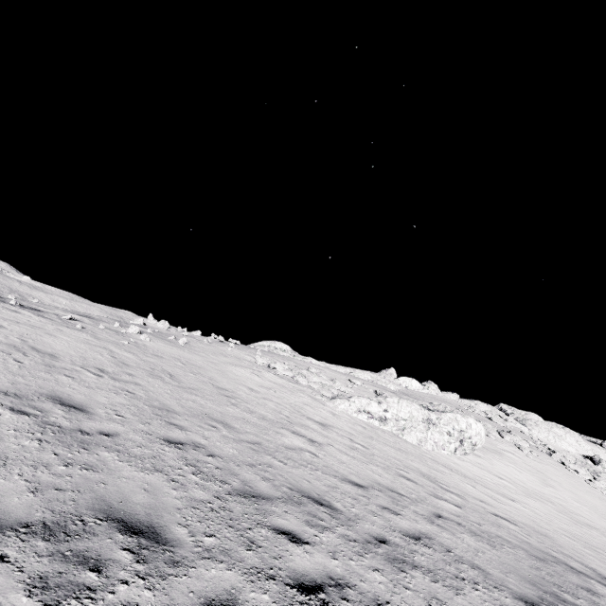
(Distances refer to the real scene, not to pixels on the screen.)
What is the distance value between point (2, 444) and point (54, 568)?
2552mm

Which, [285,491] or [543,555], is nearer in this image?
[285,491]

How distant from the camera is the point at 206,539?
161 inches

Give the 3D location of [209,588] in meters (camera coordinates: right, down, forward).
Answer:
(-1.02, 3.12, 3.31)

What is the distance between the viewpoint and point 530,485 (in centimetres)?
2061

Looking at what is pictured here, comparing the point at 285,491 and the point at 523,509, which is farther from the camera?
the point at 523,509

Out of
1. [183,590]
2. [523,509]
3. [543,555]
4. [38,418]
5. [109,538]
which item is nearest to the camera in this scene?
[183,590]

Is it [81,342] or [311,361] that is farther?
[311,361]

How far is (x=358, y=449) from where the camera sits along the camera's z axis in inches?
508

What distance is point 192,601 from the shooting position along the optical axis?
3076 millimetres

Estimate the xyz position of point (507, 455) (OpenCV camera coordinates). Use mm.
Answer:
(17215, 12901, 25562)

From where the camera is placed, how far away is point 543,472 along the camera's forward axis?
83.3 ft

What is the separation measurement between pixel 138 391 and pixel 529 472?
1149 inches

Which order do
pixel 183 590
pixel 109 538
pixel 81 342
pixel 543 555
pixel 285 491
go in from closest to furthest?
pixel 183 590 < pixel 109 538 < pixel 285 491 < pixel 543 555 < pixel 81 342

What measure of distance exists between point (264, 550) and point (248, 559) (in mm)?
377

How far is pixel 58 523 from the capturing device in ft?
11.1

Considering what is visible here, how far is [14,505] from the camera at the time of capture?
11.2 feet

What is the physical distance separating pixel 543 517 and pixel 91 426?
19.9m

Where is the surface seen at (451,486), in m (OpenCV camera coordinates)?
(6.49, 8.02, 13.27)

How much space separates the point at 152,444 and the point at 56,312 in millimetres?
15286

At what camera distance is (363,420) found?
18.5 m

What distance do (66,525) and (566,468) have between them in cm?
4276

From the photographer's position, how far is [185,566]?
137 inches
